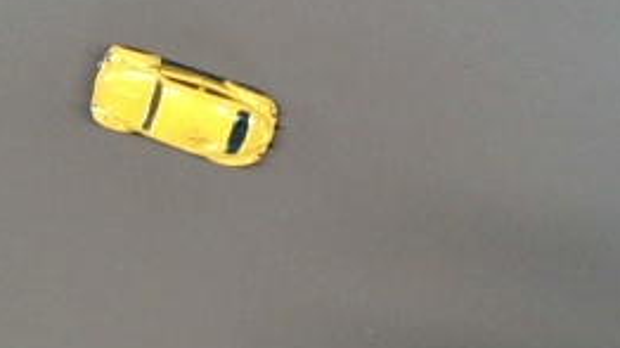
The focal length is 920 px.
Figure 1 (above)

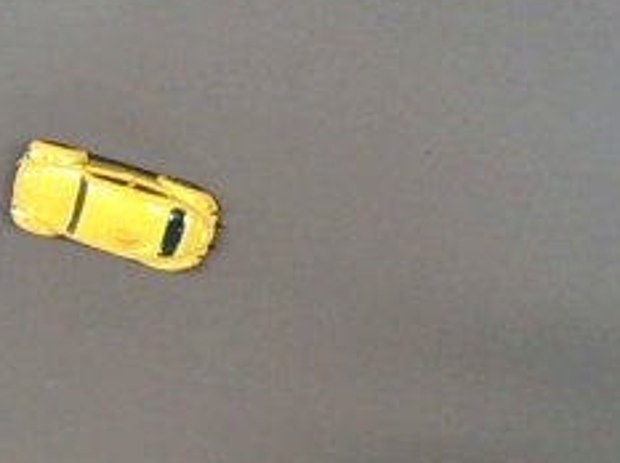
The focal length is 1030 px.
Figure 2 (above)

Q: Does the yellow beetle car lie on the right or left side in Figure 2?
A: left
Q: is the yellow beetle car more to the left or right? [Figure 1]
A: left
